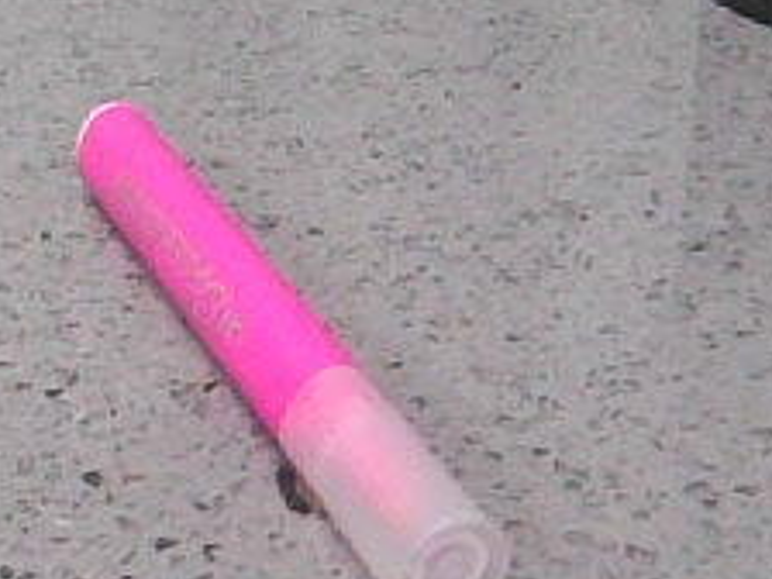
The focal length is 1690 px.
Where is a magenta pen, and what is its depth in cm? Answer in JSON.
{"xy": [398, 504], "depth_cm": 20.6}
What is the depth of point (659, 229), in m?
0.275
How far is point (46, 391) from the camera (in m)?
0.251
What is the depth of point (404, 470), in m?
0.209
